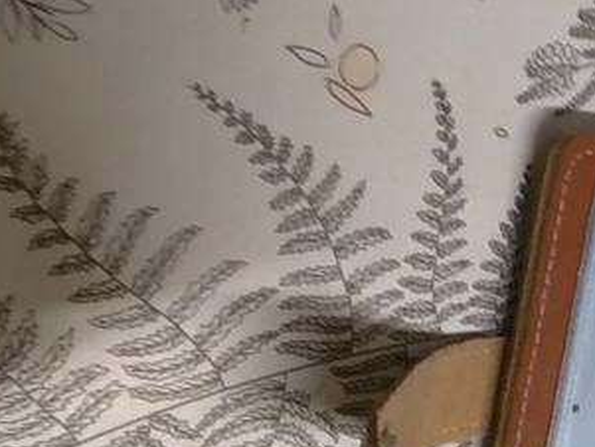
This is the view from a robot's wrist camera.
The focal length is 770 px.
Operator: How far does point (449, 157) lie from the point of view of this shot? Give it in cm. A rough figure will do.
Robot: Depth: 14 cm.
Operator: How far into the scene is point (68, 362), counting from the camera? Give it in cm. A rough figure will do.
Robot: Its depth is about 11 cm.
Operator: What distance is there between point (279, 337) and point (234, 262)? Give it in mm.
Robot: Close to 17 mm.
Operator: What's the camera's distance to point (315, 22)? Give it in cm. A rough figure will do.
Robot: It's about 12 cm away.
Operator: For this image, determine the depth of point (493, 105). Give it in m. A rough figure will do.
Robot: Somewhere near 0.14 m.
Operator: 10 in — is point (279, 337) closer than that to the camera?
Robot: Yes.
